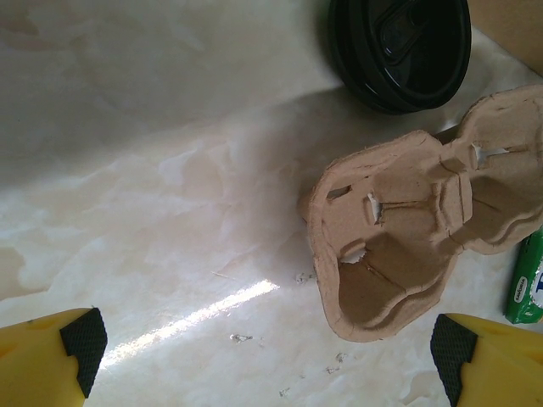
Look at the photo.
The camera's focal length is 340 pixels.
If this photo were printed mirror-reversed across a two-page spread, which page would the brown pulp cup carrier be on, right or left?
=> Left.
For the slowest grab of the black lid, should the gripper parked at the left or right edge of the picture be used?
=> Left.
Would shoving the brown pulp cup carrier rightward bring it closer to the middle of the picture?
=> No.
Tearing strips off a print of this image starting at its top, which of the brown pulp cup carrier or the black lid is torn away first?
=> The black lid.
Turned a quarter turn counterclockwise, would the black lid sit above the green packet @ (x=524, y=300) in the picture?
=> No.
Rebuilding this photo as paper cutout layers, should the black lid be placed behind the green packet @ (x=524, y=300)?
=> No.
